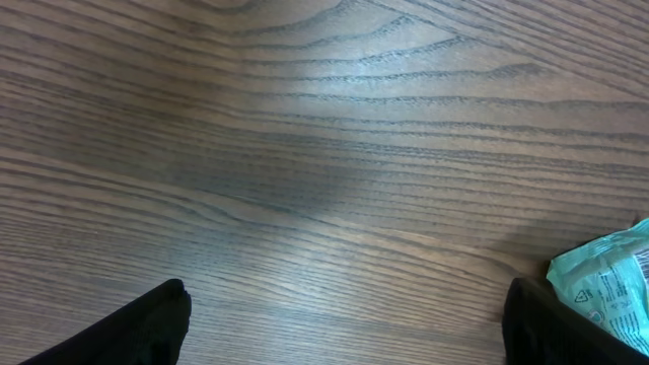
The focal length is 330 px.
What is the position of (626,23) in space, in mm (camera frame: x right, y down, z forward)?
(172, -91, 187)

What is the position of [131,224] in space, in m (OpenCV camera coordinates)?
(-0.115, 0.024, 0.193)

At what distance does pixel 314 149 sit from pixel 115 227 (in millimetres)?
126

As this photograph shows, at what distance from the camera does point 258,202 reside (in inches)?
7.75

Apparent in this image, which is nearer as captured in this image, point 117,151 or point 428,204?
point 117,151

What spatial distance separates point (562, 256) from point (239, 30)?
259 millimetres

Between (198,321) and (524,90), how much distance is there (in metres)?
0.252

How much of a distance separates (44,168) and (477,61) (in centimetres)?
24.6

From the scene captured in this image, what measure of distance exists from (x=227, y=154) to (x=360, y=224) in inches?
3.59

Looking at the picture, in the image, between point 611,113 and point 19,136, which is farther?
point 611,113

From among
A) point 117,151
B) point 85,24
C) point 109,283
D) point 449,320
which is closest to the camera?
point 85,24

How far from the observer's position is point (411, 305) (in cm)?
23.5

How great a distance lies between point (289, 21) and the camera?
167 millimetres

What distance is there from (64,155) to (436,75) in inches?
8.21

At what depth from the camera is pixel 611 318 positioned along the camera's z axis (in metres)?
0.218

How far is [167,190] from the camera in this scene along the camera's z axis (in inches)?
7.42

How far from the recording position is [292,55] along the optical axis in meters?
0.173

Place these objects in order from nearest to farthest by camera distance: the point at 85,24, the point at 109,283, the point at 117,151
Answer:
the point at 85,24, the point at 117,151, the point at 109,283

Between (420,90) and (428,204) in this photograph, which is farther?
(428,204)

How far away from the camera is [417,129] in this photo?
0.193m

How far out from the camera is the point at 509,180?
0.694ft

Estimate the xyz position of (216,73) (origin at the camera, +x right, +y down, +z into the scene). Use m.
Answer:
(-0.057, -0.057, 0.171)

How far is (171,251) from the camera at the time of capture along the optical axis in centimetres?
20.1
